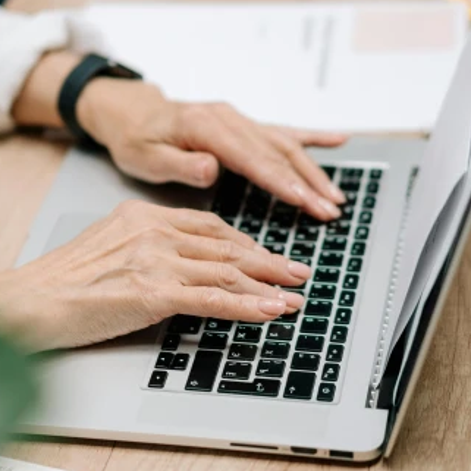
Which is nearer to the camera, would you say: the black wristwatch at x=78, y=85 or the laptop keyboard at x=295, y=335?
The laptop keyboard
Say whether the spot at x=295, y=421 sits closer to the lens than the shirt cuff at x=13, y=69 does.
Yes
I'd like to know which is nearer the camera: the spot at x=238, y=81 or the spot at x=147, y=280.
The spot at x=147, y=280
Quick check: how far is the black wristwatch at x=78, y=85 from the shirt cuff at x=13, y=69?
7 centimeters
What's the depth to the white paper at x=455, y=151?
120 centimeters
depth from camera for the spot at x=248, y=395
123 centimeters
